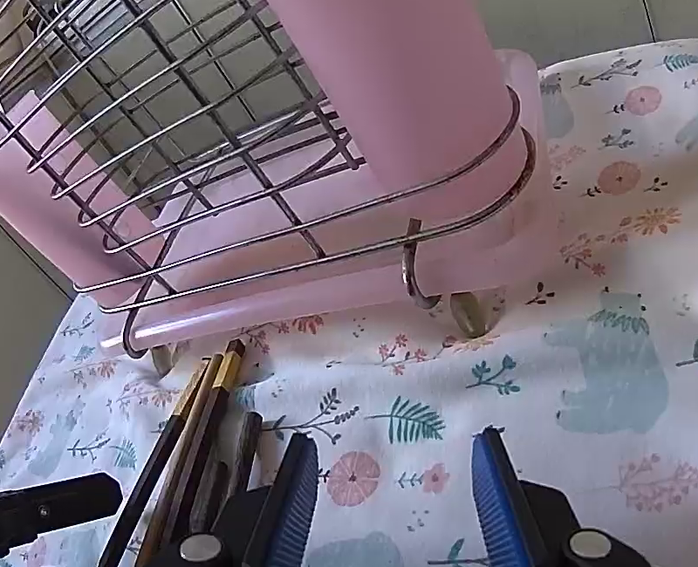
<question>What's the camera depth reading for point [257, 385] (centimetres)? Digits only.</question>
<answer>24.0</answer>
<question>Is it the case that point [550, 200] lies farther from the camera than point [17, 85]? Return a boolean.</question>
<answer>False</answer>
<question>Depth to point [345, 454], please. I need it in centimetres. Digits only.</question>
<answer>19.4</answer>
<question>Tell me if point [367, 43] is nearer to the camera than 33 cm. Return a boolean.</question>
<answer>True</answer>
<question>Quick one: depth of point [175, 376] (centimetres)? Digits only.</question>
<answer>29.1</answer>
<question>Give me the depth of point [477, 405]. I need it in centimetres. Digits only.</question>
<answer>18.1</answer>
